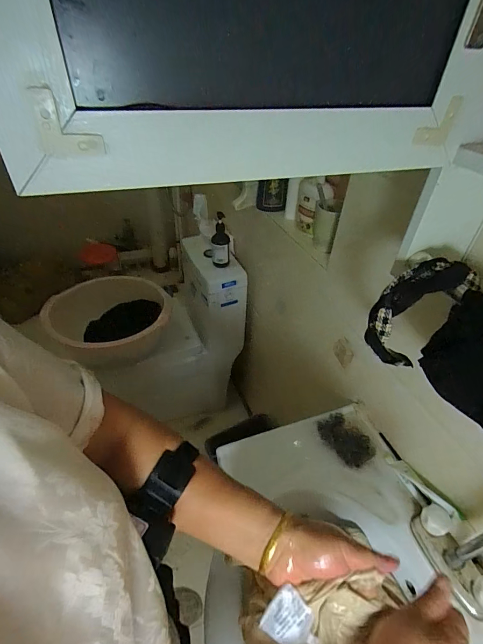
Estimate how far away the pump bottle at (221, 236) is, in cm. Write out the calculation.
Edges: (220, 212), (220, 267)
True size ≈ 18.5 cm
Size in pixels = 267 - 212 = 55 px
Focal length ≈ 330 px
Depth = focal length · true size / size in pixels = 330 · 18.5 / 55 = 111.0 cm
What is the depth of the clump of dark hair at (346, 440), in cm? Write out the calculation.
Edges: (322, 418), (368, 463)
True size ≈ 12.6 cm
Size in pixels = √((368 - 322)² + (463 - 418)²) = 64 px
Depth = focal length · true size / size in pixels = 330 · 12.6 / 64 = 65.0 cm
